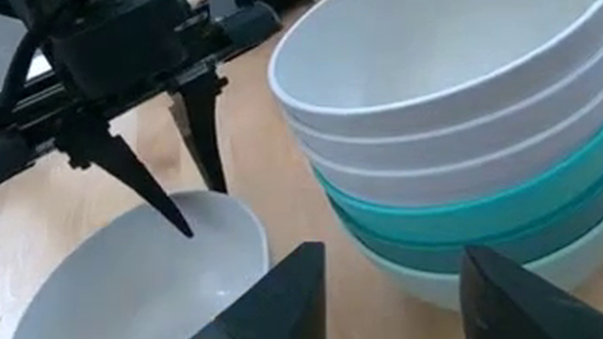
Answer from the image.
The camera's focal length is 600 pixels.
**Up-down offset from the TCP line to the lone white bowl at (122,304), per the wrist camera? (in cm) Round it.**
Down 14 cm.

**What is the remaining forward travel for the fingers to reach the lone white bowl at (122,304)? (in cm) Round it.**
21 cm.

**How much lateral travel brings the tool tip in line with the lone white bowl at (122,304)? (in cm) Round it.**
Left 14 cm.

